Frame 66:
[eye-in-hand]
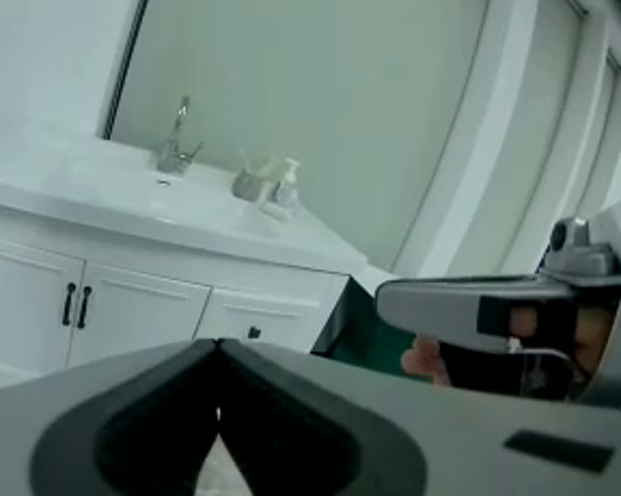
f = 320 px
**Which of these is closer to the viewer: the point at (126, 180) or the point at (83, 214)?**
The point at (83, 214).

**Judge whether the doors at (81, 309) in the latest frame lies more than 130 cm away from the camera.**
No.

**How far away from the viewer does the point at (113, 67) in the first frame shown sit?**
About 79.2 cm.

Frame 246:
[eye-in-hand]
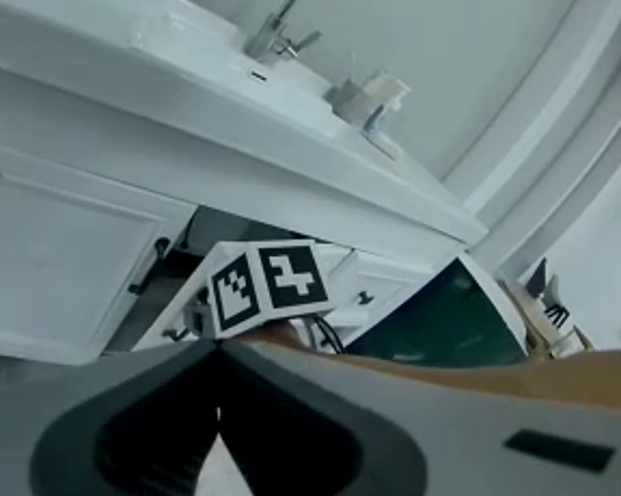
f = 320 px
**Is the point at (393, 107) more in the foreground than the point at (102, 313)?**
No.

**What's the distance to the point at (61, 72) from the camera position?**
About 16.4 cm.

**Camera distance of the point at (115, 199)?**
About 30.7 cm.

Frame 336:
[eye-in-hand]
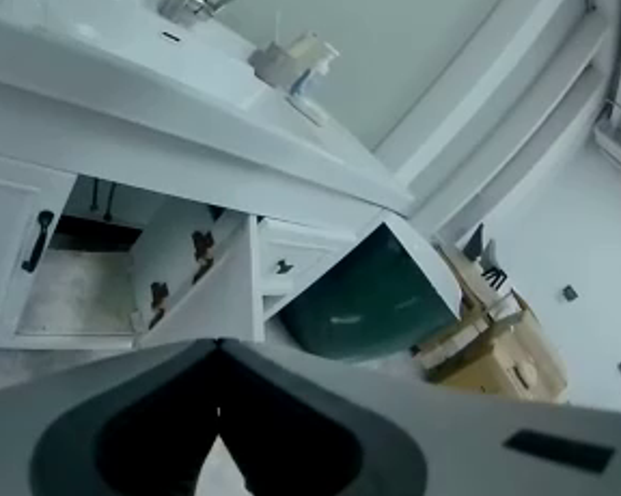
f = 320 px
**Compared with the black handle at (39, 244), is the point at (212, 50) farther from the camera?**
Yes.

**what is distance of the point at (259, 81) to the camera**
About 71.6 cm.

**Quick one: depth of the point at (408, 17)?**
About 109.0 cm.

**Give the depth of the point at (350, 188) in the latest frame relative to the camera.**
About 55.6 cm.

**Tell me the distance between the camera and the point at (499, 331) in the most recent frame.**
About 212.4 cm.

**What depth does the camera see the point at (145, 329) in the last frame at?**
About 65.4 cm.

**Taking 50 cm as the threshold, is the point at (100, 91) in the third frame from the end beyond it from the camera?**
Yes.

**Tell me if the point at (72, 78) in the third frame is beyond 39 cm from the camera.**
No.

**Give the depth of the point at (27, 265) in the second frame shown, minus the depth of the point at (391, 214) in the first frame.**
-136.2 cm.

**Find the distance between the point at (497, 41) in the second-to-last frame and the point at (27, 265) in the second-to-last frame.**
About 166.6 cm.

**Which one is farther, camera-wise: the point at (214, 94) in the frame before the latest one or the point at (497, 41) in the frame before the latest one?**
The point at (497, 41) in the frame before the latest one.

